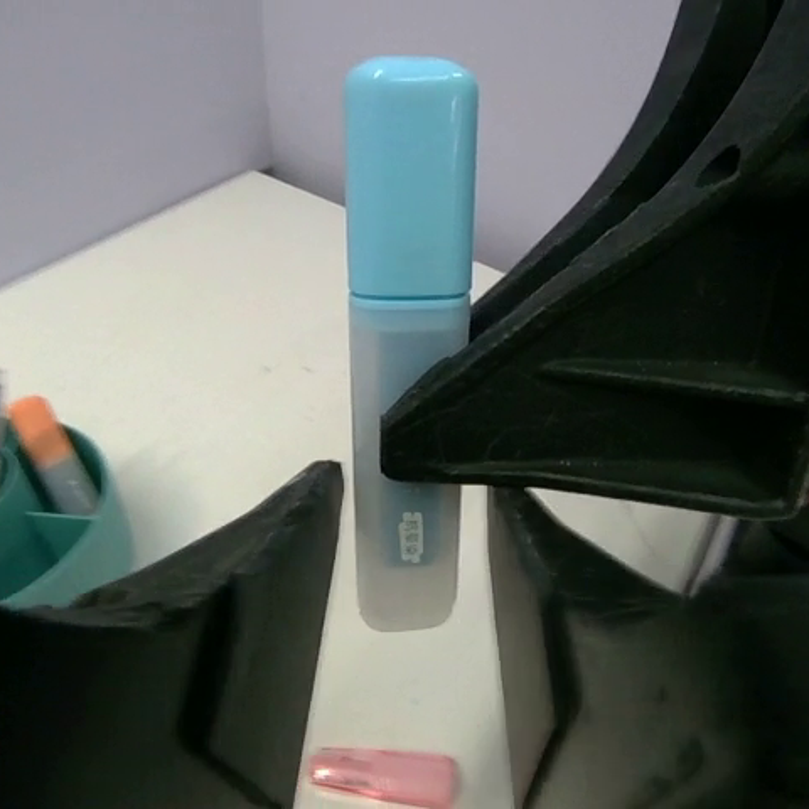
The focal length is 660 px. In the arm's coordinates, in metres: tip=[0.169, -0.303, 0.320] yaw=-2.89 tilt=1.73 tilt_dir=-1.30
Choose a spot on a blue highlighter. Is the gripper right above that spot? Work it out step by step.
Blue highlighter: at (412, 105)
Where the gripper would land: (409, 484)
Gap right in the picture: about -0.005 m
Gap up in the picture: about 0.015 m
Picture right, in the arm's axes = (cos(yaw), sin(yaw)) = (cos(-2.89), sin(-2.89)) = (-0.969, -0.249)
Picture up, in the arm's axes = (-sin(yaw), cos(yaw)) = (0.249, -0.969)
Move = gap right * picture right + gap up * picture up = -0.005 * (-0.969, -0.249) + 0.015 * (0.249, -0.969) = (0.009, -0.013) m
Goal = tip + move = (0.169, -0.303) + (0.009, -0.013) = (0.178, -0.316) m
Length of the move = sqrt(0.009^2 + (-0.013)^2) = 0.016 m
Lined up (within 0.02 m)? 0.016 < 0.02, so yes
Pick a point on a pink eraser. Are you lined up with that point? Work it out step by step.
Pink eraser: at (412, 779)
Where the gripper would land: (409, 484)
Gap right in the picture: about 0.019 m
Gap up in the picture: about 0.039 m, after correcting for the viewing angle (in raw pixels, the point is below the landing spot)
Picture right, in the arm's axes = (cos(yaw), sin(yaw)) = (cos(-2.89), sin(-2.89)) = (-0.969, -0.249)
Picture up, in the arm's axes = (-sin(yaw), cos(yaw)) = (0.249, -0.969)
Move = gap right * picture right + gap up * picture up = 0.019 * (-0.969, -0.249) + 0.039 * (0.249, -0.969) = (-0.009, -0.043) m
Goal = tip + move = (0.169, -0.303) + (-0.009, -0.043) = (0.160, -0.346) m
Length of the move = sqrt((-0.009)^2 + (-0.043)^2) = 0.044 m
Lined up (within 0.02 m)? 0.044 >= 0.02, so no
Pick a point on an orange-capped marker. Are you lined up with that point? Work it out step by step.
Orange-capped marker: at (44, 442)
Where the gripper would land: (409, 484)
Gap right in the picture: about -0.223 m
Gap up in the picture: about 0.190 m
Picture right, in the arm's axes = (cos(yaw), sin(yaw)) = (cos(-2.89), sin(-2.89)) = (-0.969, -0.249)
Picture up, in the arm's axes = (-sin(yaw), cos(yaw)) = (0.249, -0.969)
Move = gap right * picture right + gap up * picture up = -0.223 * (-0.969, -0.249) + 0.190 * (0.249, -0.969) = (0.263, -0.129) m
Goal = tip + move = (0.169, -0.303) + (0.263, -0.129) = (0.432, -0.432) m
Length of the move = sqrt(0.263^2 + (-0.129)^2) = 0.293 m
Lined up (within 0.02 m)? 0.293 >= 0.02, so no
